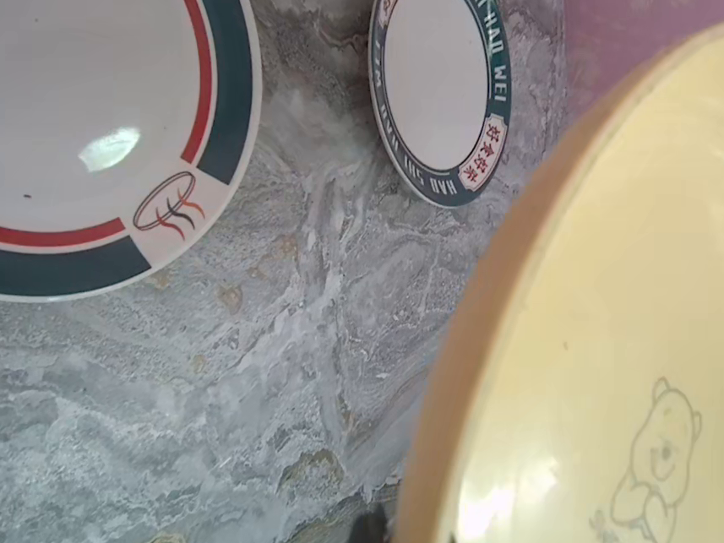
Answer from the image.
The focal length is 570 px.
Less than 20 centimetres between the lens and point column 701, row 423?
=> Yes.
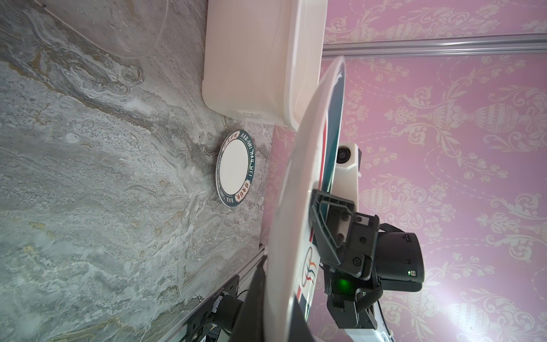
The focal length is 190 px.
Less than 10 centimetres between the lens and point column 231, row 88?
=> No.
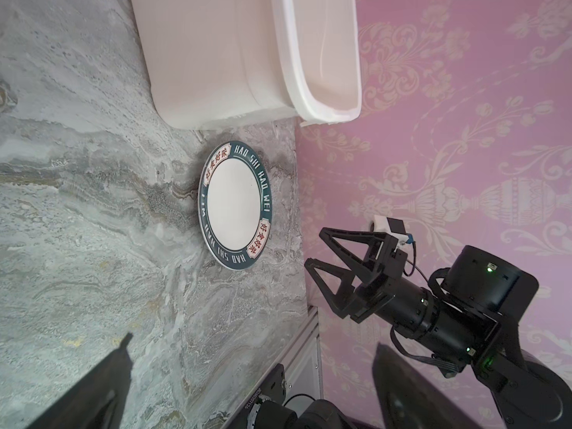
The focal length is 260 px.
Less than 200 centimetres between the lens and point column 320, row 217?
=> Yes.
